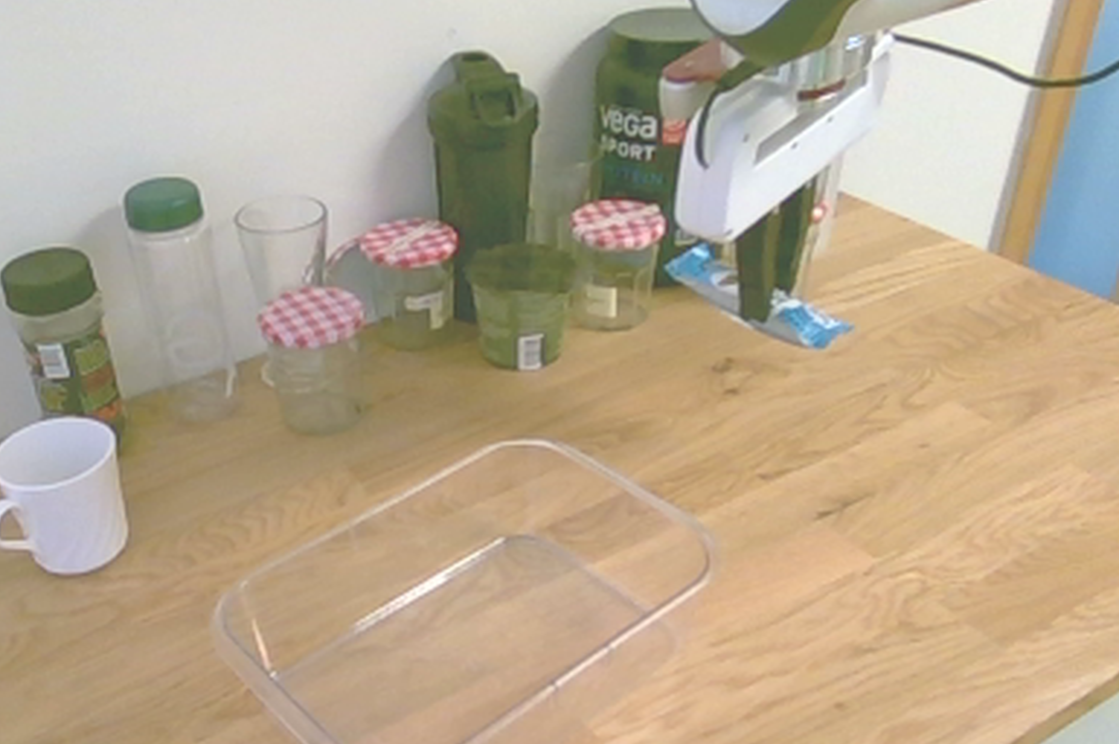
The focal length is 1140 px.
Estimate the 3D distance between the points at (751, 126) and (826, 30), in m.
0.119
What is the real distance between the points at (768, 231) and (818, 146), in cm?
5.9
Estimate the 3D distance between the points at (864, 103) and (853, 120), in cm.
1.6
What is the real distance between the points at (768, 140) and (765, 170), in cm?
1.7
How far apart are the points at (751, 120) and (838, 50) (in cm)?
6.4
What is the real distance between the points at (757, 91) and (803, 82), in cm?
2.6
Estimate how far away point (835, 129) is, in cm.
73.7
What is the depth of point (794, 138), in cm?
70.1
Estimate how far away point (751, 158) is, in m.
0.670
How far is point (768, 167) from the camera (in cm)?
69.0
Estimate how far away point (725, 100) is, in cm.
65.2
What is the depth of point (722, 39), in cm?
56.3
